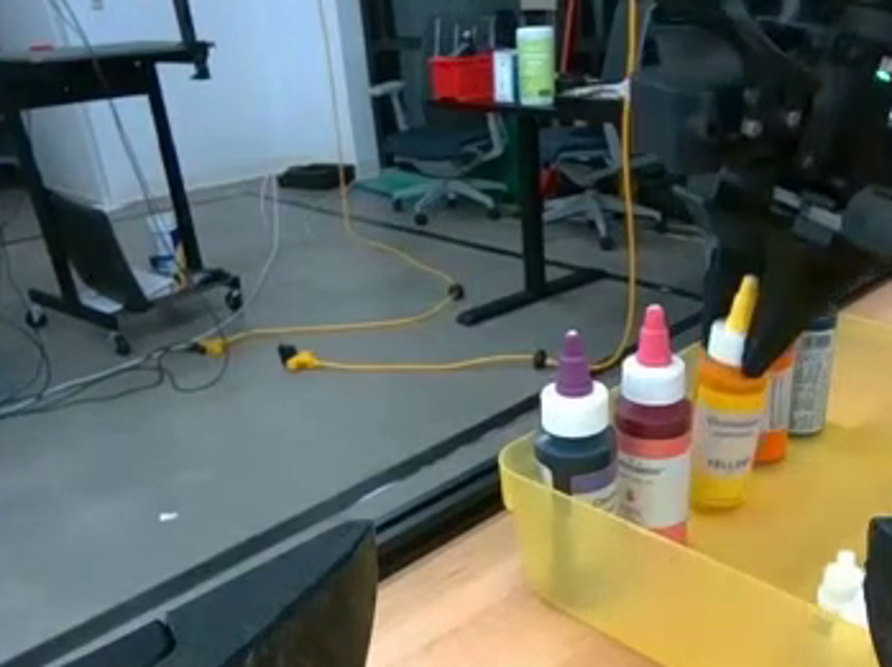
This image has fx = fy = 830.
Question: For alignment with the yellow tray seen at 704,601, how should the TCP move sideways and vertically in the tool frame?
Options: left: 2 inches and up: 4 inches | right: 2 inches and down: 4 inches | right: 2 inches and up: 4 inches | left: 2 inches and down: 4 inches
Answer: right: 2 inches and down: 4 inches

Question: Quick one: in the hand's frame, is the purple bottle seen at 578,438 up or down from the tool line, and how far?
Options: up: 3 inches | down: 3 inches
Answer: down: 3 inches

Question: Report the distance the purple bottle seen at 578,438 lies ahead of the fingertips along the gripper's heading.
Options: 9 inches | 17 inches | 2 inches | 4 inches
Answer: 9 inches

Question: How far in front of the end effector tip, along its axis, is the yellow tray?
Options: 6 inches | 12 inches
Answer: 6 inches

